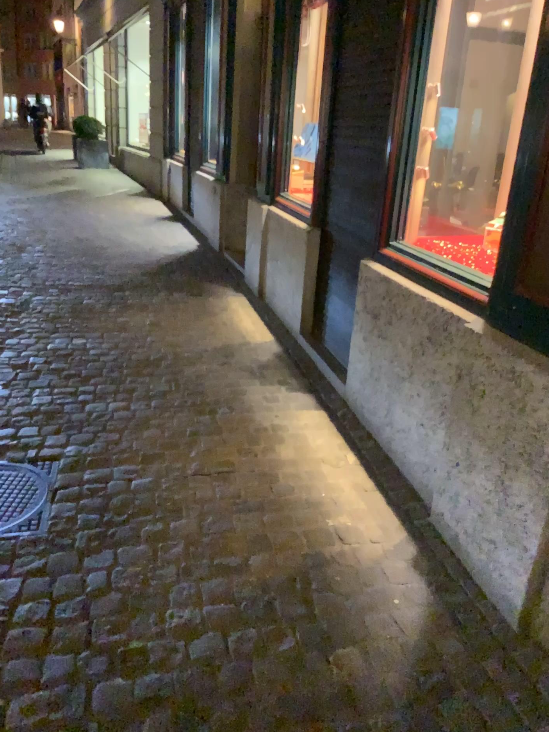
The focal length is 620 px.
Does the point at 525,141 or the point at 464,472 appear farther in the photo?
the point at 464,472

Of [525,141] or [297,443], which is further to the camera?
[297,443]

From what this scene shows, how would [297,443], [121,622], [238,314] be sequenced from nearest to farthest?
[121,622] → [297,443] → [238,314]

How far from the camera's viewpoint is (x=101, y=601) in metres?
1.86

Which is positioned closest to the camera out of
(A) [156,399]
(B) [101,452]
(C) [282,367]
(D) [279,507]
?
(D) [279,507]

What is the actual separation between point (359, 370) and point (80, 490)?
1.43 meters

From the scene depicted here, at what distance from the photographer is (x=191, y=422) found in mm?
2963

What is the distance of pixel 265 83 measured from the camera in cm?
469

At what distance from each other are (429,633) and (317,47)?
130 inches

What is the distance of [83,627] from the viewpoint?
1766 mm

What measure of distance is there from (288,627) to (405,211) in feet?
6.21

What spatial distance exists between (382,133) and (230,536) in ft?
6.53

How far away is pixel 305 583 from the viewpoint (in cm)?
197

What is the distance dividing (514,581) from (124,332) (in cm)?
293

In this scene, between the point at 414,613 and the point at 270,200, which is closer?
the point at 414,613

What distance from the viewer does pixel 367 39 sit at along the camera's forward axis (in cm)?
299

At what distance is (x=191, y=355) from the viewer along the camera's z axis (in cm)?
376

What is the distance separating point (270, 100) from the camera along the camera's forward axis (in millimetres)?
4648

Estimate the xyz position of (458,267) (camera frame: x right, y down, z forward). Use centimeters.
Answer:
(70, -37, 236)

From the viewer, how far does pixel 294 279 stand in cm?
421

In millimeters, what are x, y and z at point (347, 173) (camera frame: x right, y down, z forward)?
(405, -1072, 3459)

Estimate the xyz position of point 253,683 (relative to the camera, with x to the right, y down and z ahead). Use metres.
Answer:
(-0.05, 0.82, 1.62)

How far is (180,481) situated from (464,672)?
1.25 m
